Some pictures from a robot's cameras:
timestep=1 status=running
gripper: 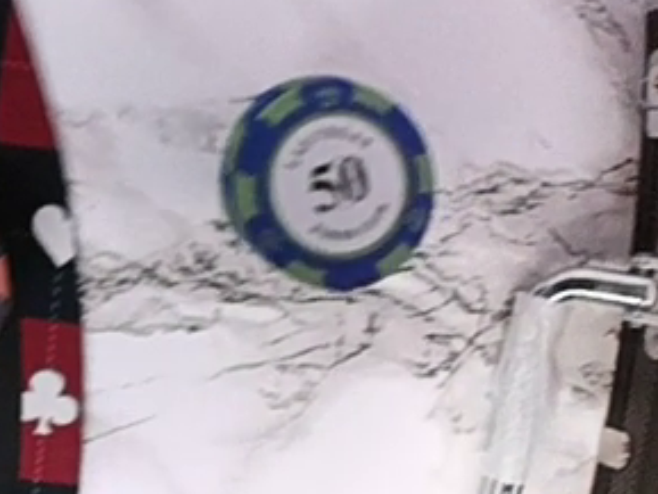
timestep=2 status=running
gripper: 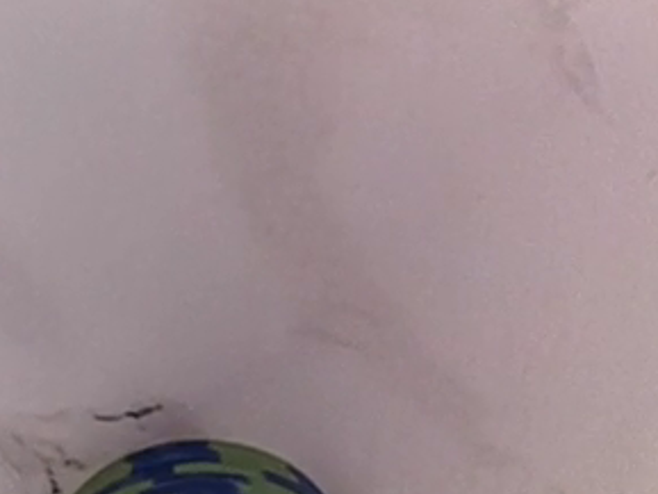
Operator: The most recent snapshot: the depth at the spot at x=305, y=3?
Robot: It's about 8.9cm away.
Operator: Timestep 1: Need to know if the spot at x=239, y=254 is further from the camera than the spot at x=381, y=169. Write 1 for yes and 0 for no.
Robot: 1
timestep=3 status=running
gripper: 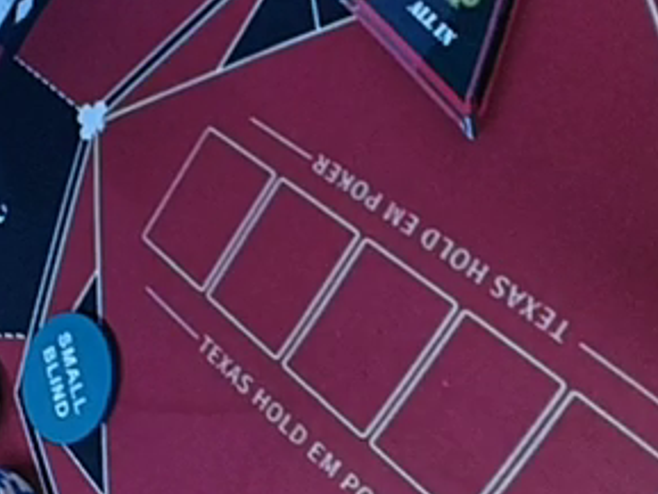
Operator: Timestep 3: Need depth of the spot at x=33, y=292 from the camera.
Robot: Depth: 29.5cm.
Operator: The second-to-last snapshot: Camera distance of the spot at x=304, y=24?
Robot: 8.9cm.
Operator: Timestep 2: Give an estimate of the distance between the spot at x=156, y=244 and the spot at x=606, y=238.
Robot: ~5.9cm
